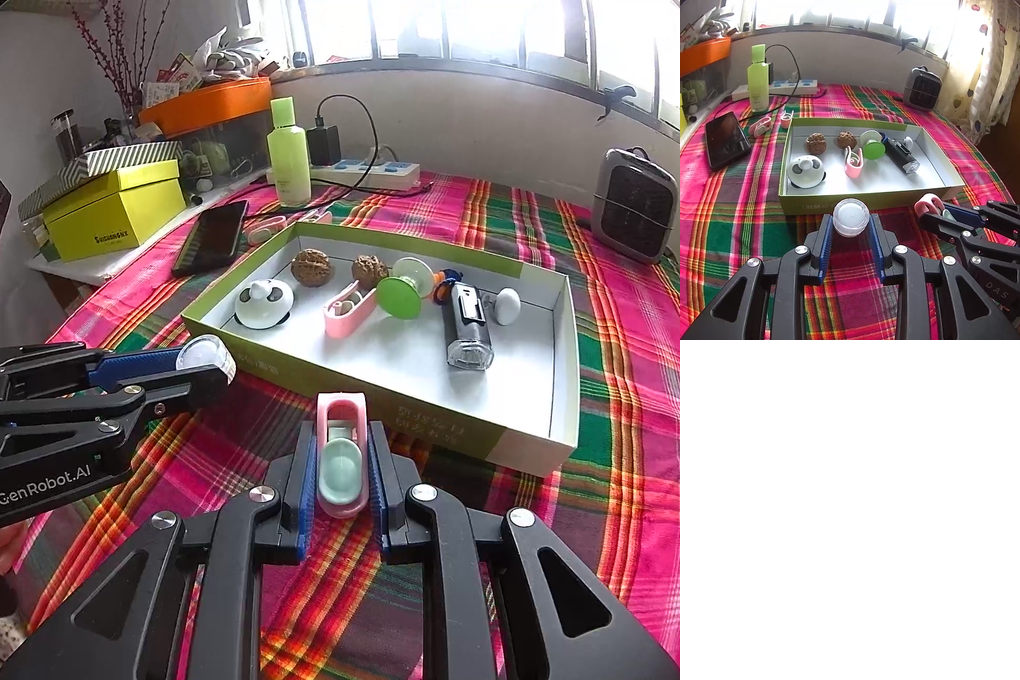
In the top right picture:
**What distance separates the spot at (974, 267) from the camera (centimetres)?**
6.5 centimetres.

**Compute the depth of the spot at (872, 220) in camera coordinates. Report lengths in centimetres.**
11.0 centimetres.

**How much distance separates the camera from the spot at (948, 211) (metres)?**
0.126 metres.

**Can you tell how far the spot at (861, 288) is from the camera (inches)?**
4.7 inches.

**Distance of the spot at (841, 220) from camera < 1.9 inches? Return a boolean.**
False

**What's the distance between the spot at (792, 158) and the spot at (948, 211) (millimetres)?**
201 millimetres.

